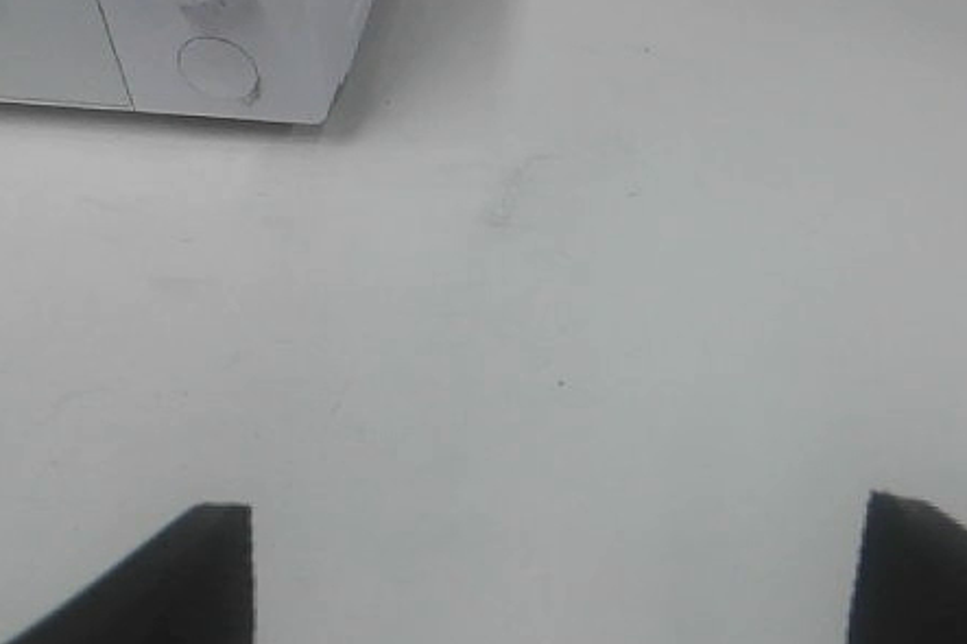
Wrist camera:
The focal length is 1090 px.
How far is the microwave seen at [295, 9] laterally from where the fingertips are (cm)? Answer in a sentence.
The lateral move that lines the hand up with the microwave seen at [295, 9] is 10 centimetres to the left.

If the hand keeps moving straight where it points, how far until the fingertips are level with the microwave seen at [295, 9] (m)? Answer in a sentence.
The forward offset of the microwave seen at [295, 9] from the gripper's fingertips along the approach axis is 0.39 metres.

